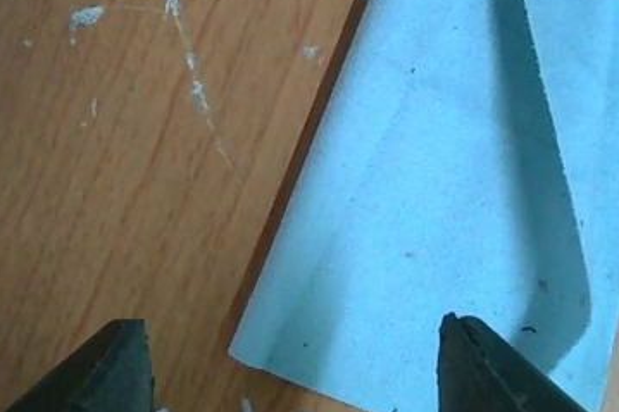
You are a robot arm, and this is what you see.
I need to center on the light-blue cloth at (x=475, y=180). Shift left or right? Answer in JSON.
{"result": "right"}
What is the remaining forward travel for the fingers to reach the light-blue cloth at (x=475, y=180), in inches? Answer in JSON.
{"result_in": 1.8}
